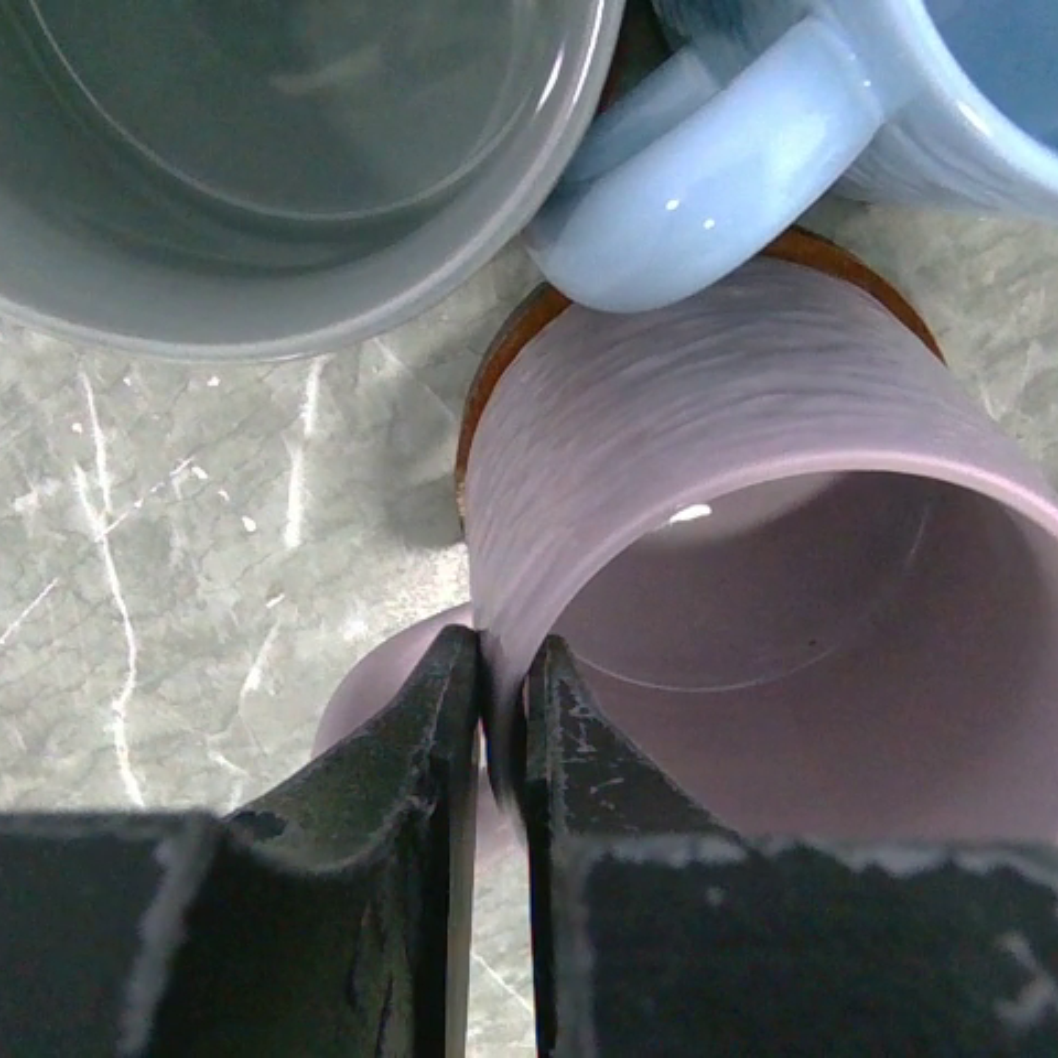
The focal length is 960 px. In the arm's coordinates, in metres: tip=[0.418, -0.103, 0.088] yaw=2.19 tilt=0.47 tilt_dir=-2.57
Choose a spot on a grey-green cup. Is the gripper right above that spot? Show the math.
Grey-green cup: pixel (170, 177)
Going straight down, the gripper lands at: (518, 478)
Offset right in the image ≈ -0.061 m
Offset up in the image ≈ 0.066 m
Image right, in the arm's axes = (cos(yaw), sin(yaw)) = (cos(2.19), sin(2.19)) = (-0.580, 0.814)
Image up, in the arm's axes = (-sin(yaw), cos(yaw)) = (-0.814, -0.580)
Move = offset right * image right + offset up * image up = -0.061 * (-0.580, 0.814) + 0.066 * (-0.814, -0.580) = (-0.018, -0.088) m
Target = tip + move = (0.418, -0.103) + (-0.018, -0.088) = (0.400, -0.191) m
Distance to move = sqrt((-0.018)^2 + (-0.088)^2) = 0.090 m
Lined up (within 0.02 m)? 0.090 >= 0.02, so no
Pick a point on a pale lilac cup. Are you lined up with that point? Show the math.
Pale lilac cup: pixel (787, 596)
Going straight down, the gripper lands at: (518, 478)
Offset right in the image ≈ 0.058 m
Offset up in the image ≈ -0.017 m
Image right, in the arm's axes = (cos(yaw), sin(yaw)) = (cos(2.19), sin(2.19)) = (-0.580, 0.814)
Image up, in the arm's axes = (-sin(yaw), cos(yaw)) = (-0.814, -0.580)
Move = offset right * image right + offset up * image up = 0.058 * (-0.580, 0.814) + (-0.017) * (-0.814, -0.580) = (-0.020, 0.057) m
Target = tip + move = (0.418, -0.103) + (-0.020, 0.057) = (0.398, -0.046) m
Distance to move = sqrt((-0.020)^2 + 0.057^2) = 0.060 m
Lined up (within 0.02 m)? 0.060 >= 0.02, so no
